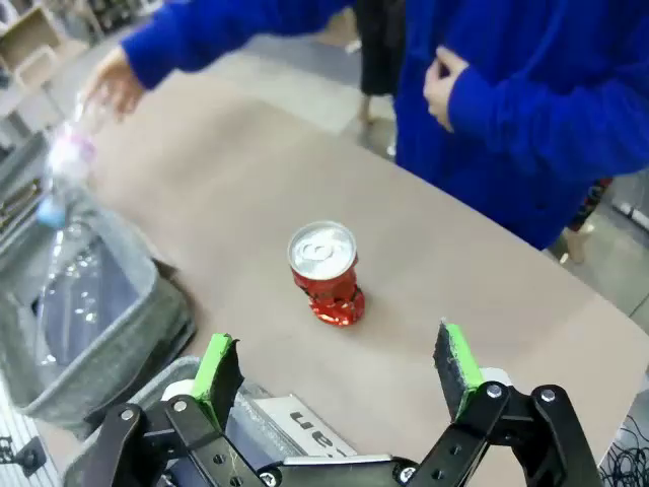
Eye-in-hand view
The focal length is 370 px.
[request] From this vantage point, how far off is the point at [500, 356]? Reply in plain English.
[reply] The point at [500, 356] sits about 33.0 centimetres away.
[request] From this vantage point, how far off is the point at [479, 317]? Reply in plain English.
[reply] The point at [479, 317] sits about 35.5 centimetres away.
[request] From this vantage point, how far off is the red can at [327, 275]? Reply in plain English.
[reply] The red can at [327, 275] sits about 26.9 centimetres away.
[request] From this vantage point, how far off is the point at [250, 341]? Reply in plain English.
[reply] The point at [250, 341] sits about 37.8 centimetres away.
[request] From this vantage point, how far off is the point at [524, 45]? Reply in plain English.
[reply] The point at [524, 45] sits about 30.6 centimetres away.
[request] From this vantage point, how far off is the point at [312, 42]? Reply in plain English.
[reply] The point at [312, 42] sits about 236.0 centimetres away.
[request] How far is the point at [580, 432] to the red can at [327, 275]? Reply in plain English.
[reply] It comes to 20.9 centimetres.
